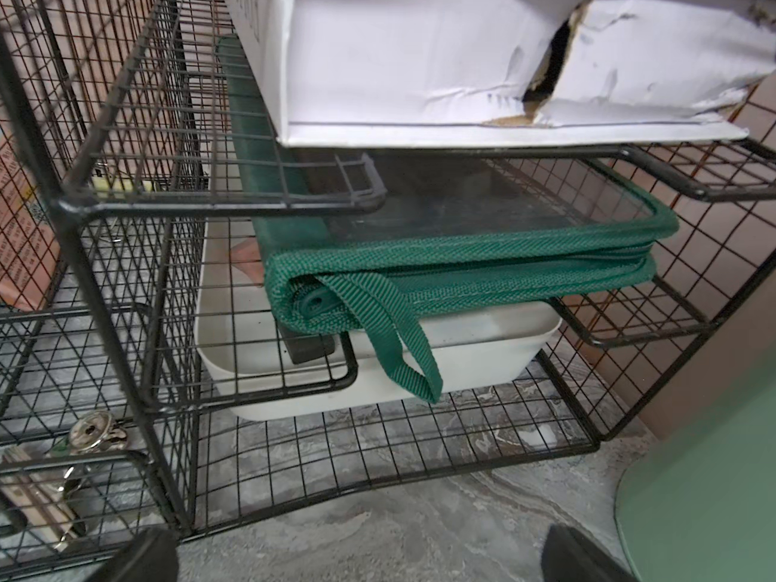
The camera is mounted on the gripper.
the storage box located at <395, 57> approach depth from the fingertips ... 5.5 cm
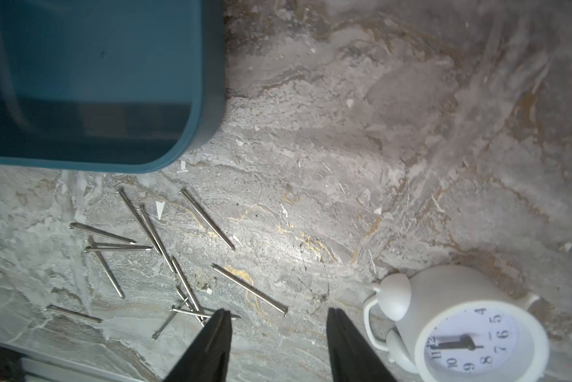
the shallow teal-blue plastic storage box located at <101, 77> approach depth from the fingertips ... 15.5 cm
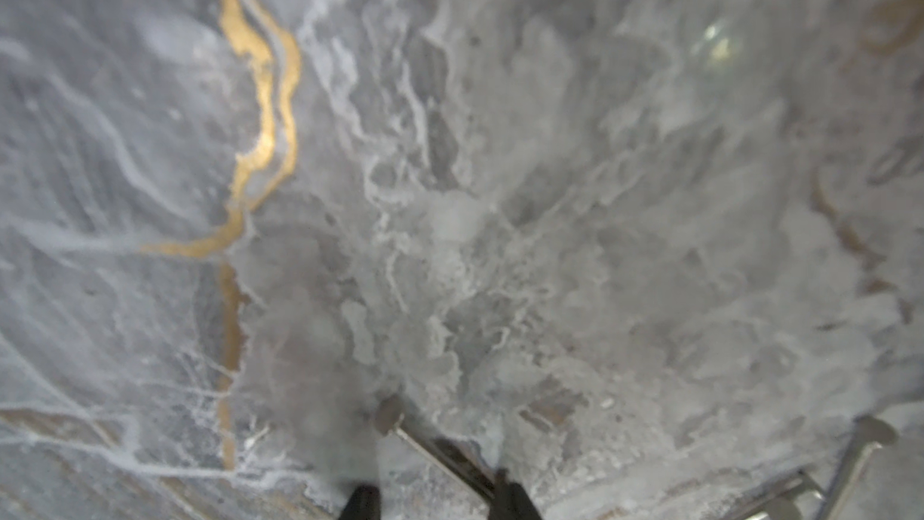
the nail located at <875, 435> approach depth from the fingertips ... 1.0 cm
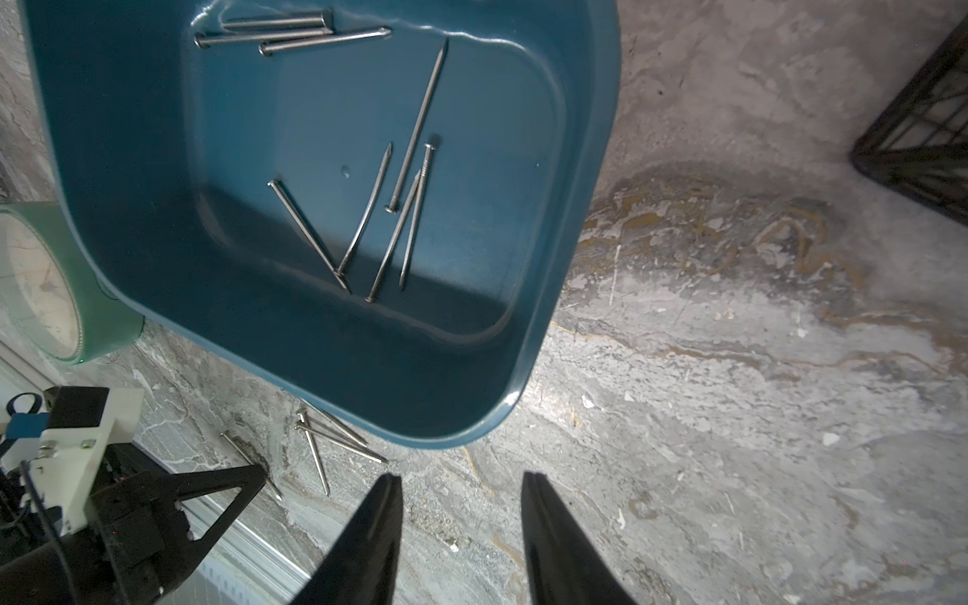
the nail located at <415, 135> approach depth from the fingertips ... 12.1 cm
